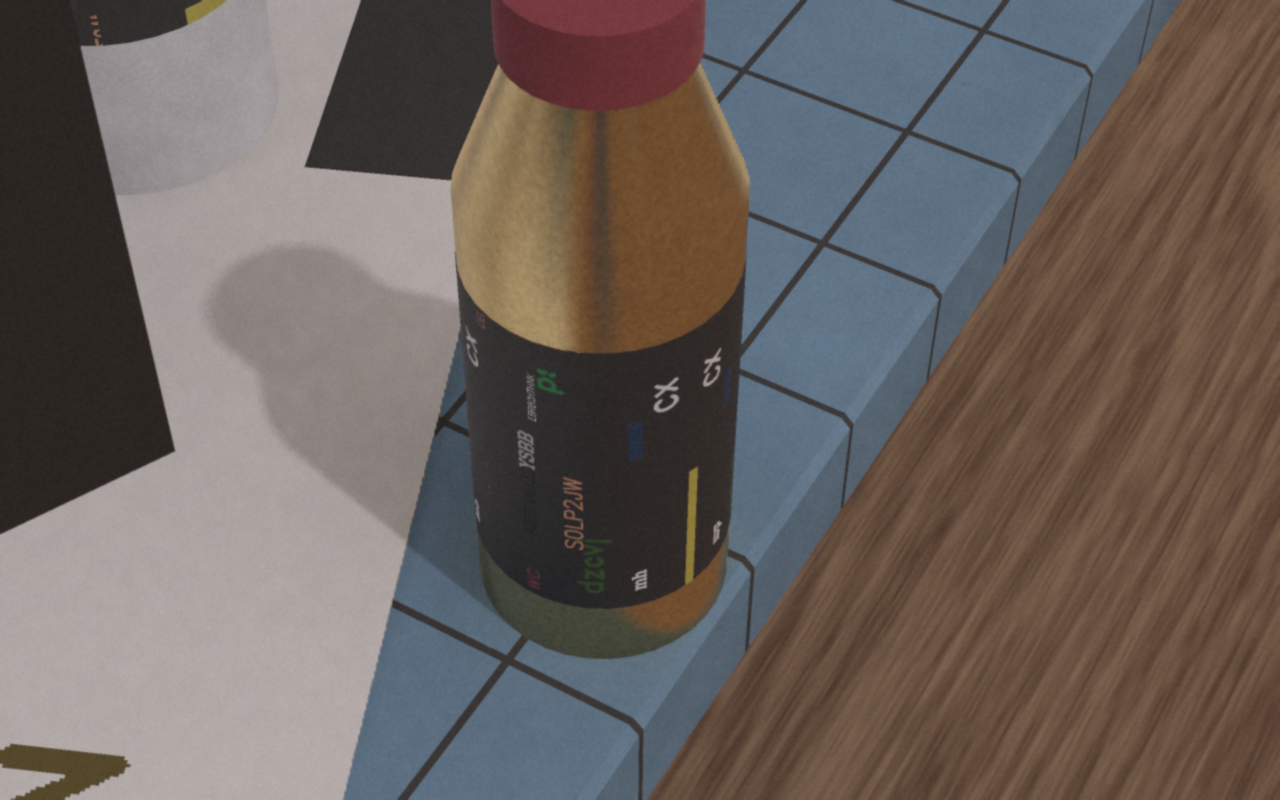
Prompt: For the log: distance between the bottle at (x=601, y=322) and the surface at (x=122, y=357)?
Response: 3.8 inches

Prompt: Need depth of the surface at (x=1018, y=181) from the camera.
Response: 18.5 inches

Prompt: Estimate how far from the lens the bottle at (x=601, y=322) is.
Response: 12.6 inches

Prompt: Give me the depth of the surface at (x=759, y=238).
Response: 17.9 inches

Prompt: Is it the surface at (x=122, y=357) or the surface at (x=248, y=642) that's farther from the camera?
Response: the surface at (x=248, y=642)

